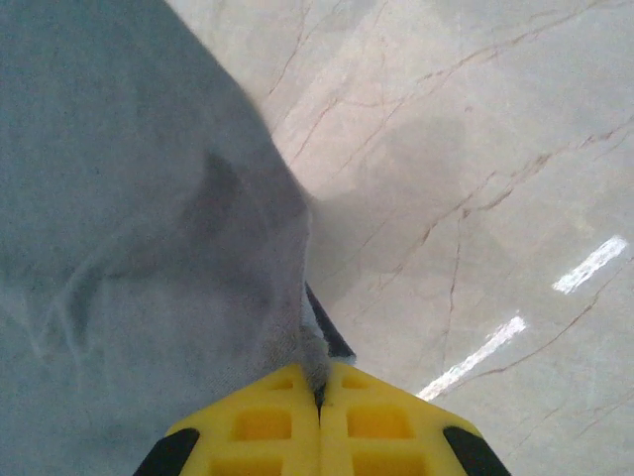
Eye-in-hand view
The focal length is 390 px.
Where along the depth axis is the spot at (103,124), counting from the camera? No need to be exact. Roughly 191 mm.
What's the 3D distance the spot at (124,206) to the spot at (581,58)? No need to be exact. Roughly 206 mm.
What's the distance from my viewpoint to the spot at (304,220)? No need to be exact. Roughly 175 mm.
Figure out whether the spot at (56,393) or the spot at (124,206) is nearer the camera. The spot at (124,206).
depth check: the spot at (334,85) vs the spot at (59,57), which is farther The spot at (59,57).
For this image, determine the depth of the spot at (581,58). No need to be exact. Roughly 136 mm.
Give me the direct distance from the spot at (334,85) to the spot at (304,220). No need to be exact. Roughly 58 mm.
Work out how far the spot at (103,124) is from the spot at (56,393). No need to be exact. Roughly 171 mm.
